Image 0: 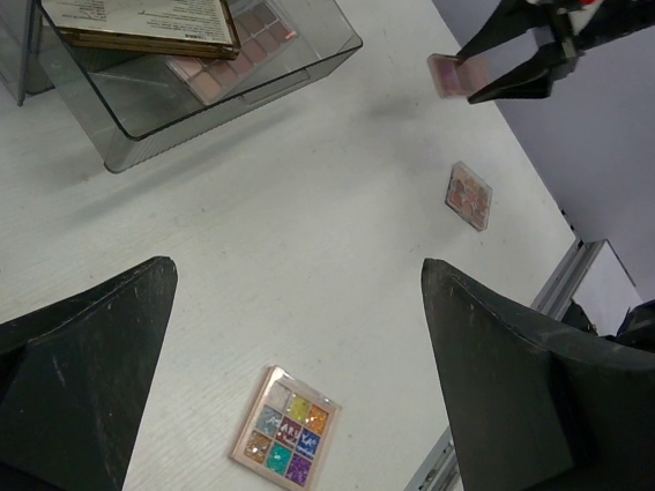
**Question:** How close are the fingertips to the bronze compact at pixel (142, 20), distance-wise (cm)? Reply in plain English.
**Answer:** My estimate: 24.0 centimeters.

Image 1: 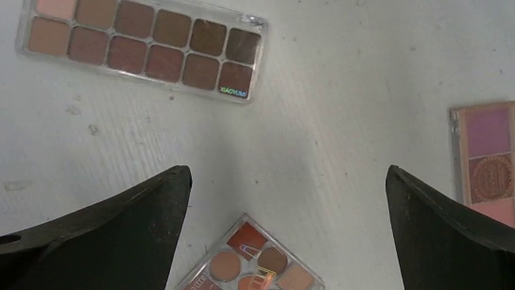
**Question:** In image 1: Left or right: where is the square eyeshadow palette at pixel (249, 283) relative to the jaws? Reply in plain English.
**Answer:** Left, judging by the image.

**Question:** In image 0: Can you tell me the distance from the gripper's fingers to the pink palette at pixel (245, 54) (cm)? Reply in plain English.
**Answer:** Looks like 26.8 centimeters.

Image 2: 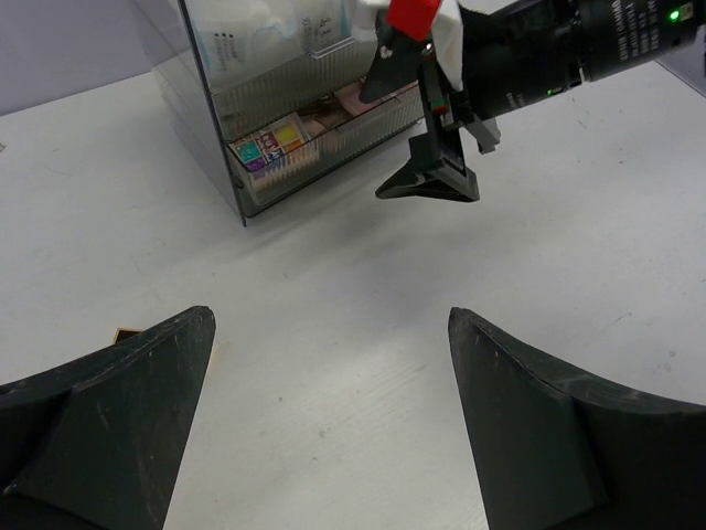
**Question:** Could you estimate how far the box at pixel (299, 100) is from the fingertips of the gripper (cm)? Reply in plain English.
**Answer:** Close to 27.8 centimeters.

